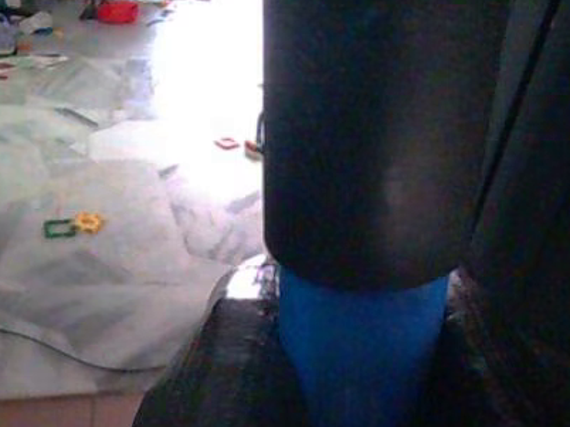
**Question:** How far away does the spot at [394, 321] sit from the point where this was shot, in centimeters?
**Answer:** 6.4 centimeters

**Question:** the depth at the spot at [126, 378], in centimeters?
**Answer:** 107.7 centimeters

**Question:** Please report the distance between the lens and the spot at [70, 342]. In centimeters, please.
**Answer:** 113.8 centimeters

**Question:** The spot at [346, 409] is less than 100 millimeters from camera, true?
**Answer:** yep

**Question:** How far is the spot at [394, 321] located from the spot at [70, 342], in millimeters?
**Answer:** 1183 millimeters

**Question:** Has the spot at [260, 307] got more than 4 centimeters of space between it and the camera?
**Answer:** yep

